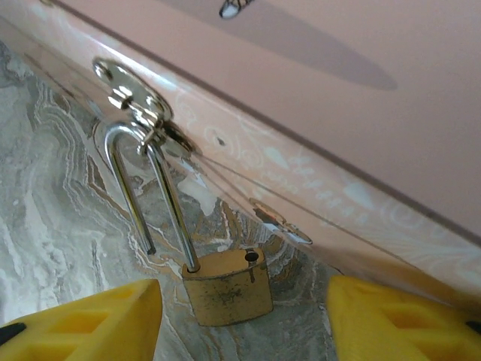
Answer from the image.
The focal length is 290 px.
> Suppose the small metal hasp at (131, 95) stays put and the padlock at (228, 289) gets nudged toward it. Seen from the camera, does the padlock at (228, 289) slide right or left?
left
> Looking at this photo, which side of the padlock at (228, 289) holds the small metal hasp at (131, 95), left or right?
left
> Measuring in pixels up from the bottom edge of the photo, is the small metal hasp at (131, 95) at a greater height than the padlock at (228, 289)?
yes
